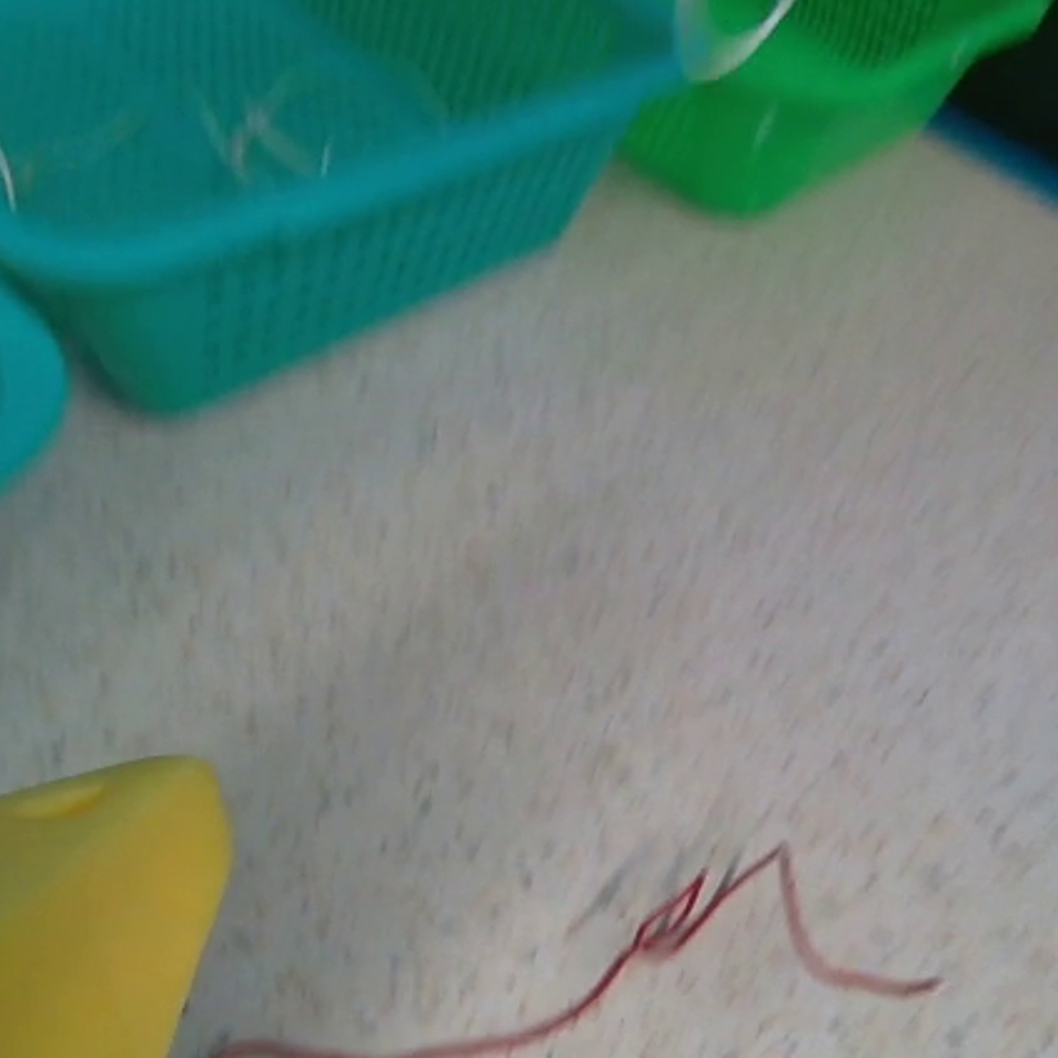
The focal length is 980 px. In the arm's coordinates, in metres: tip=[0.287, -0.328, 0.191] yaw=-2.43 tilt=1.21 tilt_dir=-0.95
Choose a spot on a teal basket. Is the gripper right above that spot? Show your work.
Teal basket: at (243, 103)
Where the gripper would land: below the image
Gap right in the image ≈ -0.157 m
Gap up in the image ≈ 0.378 m
Image right, in the arm's axes = (cos(yaw), sin(yaw)) = (cos(-2.43), sin(-2.43)) = (-0.757, -0.653)
Image up, in the arm's axes = (-sin(yaw), cos(yaw)) = (0.653, -0.757)
Move = gap right × image right + gap up × image up = -0.157 × (-0.757, -0.653) + 0.378 × (0.653, -0.757) = (0.366, -0.184) m
Goal = tip + move = (0.287, -0.328) + (0.366, -0.184) = (0.653, -0.512) m
Distance to move = √(0.366² + (-0.184)²) = 0.410 m
Lined up (within 0.02 m)? 0.410 ≥ 0.02, so no
